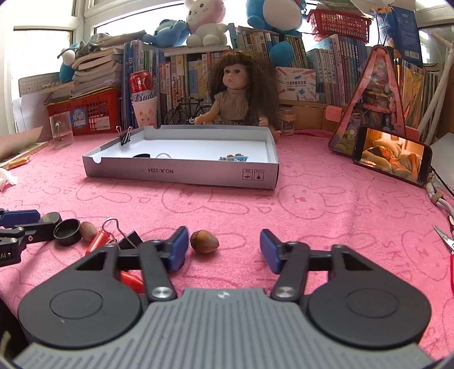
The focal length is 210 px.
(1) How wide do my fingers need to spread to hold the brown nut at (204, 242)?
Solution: About 2.2 centimeters across.
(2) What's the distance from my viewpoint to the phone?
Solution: It's 29.3 centimeters away.
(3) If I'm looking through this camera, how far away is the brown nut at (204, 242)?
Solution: Estimated at 16.5 centimeters.
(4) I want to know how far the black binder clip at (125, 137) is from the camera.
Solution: Approximately 40.8 centimeters.
